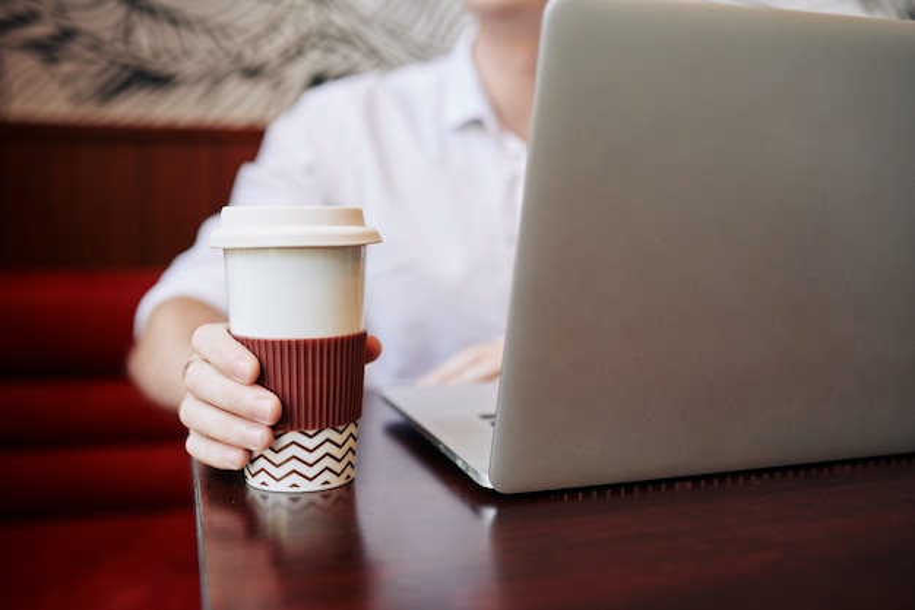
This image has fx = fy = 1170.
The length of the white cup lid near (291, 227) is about 81 millimeters.
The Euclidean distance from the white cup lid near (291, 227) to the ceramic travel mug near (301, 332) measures 54 millimeters.
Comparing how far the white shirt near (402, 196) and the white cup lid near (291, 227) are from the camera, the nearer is the white cup lid.
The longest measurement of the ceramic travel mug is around 142 millimeters.
